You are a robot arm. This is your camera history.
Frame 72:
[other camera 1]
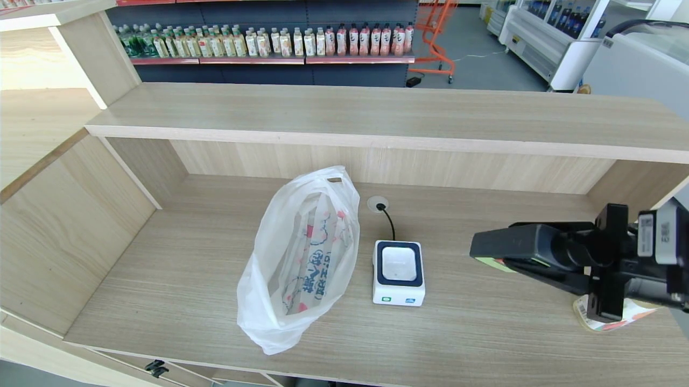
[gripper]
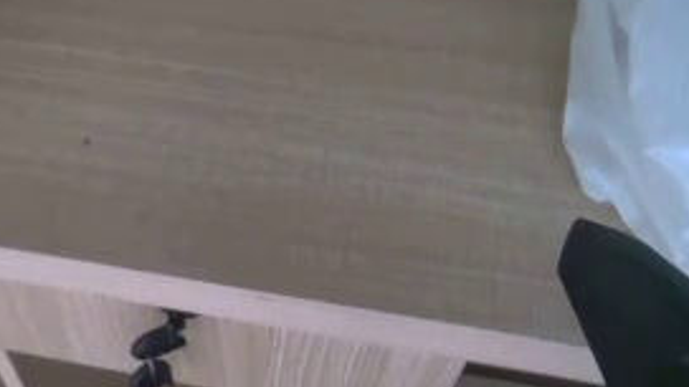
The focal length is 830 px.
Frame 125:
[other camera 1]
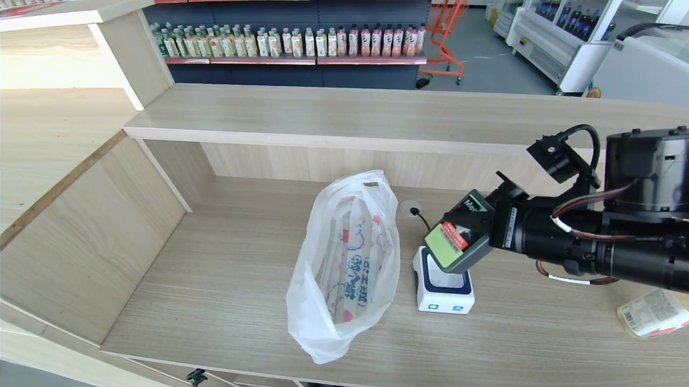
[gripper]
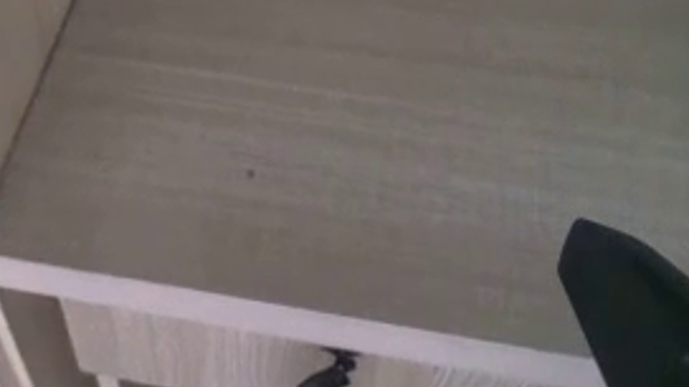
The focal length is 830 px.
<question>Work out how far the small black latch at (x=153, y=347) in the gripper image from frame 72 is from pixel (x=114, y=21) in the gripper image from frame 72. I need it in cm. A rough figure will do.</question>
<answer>Around 18 centimetres.</answer>
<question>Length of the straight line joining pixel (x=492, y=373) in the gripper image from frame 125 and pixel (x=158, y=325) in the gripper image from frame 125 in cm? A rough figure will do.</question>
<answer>Roughly 16 centimetres in a straight line.</answer>
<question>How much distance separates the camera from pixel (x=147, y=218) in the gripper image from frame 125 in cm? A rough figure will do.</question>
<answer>Close to 36 centimetres.</answer>
